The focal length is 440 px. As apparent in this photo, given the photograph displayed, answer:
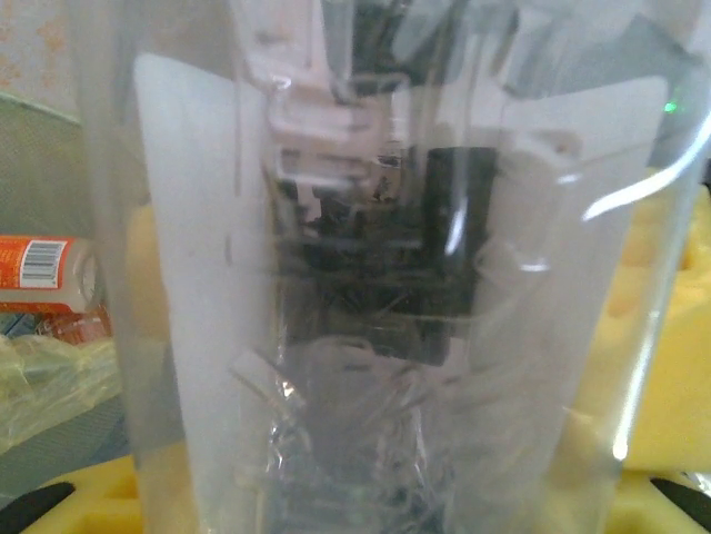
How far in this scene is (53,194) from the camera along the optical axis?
387 mm

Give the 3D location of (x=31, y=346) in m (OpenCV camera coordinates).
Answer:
(-0.143, 0.035, 0.195)

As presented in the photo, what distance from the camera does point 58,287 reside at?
312mm

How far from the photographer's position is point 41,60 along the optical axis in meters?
0.593

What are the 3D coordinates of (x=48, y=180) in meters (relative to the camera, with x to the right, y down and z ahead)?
(-0.268, -0.077, 0.385)

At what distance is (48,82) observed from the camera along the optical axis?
619 mm

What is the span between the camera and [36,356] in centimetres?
19.3

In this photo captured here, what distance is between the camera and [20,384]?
188 millimetres

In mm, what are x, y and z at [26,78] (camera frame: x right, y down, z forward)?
(-441, -258, 589)

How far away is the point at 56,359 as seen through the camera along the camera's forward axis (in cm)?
19.7

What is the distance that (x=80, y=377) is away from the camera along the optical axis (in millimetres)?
201

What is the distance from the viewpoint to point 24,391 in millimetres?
188
